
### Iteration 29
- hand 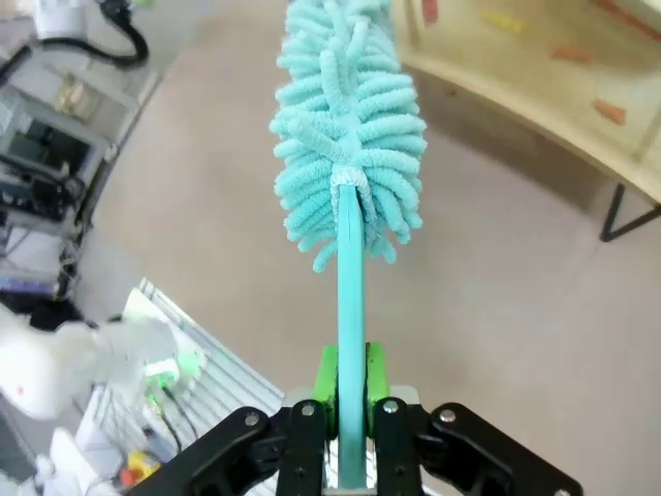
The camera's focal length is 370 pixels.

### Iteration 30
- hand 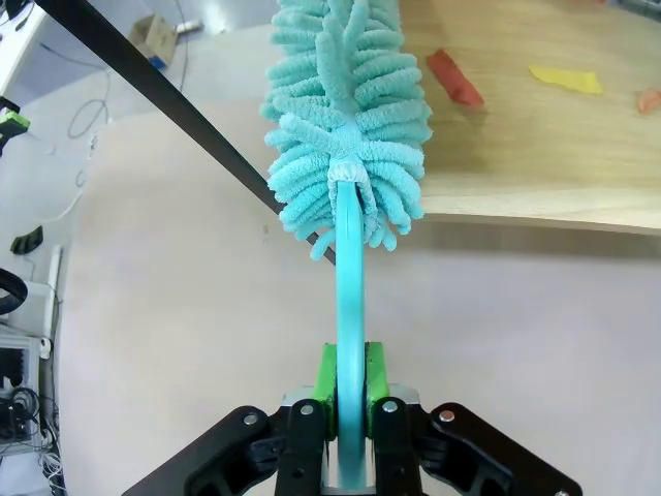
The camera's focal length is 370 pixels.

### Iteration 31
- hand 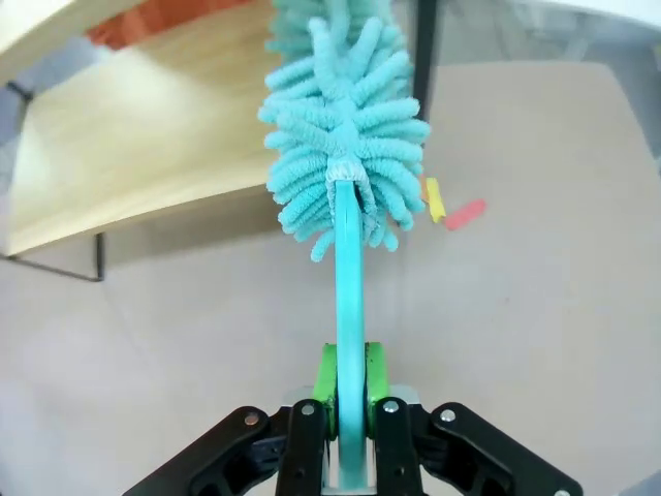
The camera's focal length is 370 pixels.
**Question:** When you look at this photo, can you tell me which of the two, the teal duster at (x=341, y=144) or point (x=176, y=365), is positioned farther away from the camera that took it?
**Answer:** Point (x=176, y=365), I'd say.

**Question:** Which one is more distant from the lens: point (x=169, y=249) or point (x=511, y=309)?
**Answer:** That would be point (x=169, y=249).

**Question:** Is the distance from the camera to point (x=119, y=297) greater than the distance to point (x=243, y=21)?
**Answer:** yep

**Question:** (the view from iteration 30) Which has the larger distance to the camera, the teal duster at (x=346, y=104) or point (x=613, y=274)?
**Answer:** Looks like point (x=613, y=274).

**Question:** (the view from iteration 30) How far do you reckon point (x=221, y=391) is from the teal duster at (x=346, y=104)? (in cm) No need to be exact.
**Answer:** Roughly 34 cm.

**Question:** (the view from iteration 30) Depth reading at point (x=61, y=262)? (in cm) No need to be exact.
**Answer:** That's 158 cm.

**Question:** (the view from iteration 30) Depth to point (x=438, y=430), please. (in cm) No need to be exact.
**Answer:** Approximately 9 cm.

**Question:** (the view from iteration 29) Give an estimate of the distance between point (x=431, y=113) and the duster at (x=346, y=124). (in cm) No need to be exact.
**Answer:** About 40 cm apart.

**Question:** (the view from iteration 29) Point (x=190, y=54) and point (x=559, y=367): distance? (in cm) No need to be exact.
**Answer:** I'd say 81 cm.

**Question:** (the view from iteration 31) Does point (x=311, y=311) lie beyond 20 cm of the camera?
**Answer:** yep

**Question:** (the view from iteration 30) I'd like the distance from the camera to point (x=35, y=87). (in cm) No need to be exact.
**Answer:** 197 cm.

